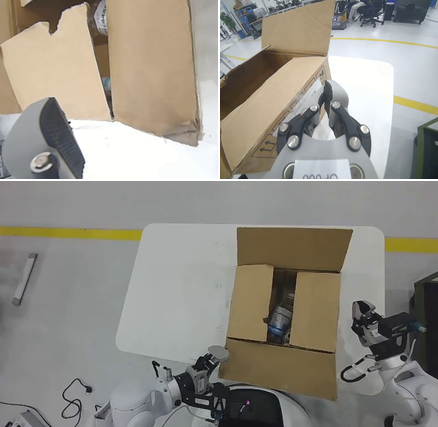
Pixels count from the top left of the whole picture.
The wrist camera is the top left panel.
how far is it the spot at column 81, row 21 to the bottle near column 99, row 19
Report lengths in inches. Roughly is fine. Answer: 6 in
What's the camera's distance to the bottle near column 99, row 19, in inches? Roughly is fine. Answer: 14 in
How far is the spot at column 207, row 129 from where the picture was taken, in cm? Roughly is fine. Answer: 29 cm
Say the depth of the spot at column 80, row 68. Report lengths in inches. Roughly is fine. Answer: 9 in
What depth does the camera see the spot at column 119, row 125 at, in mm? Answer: 434 mm
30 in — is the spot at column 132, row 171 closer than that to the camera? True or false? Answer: true
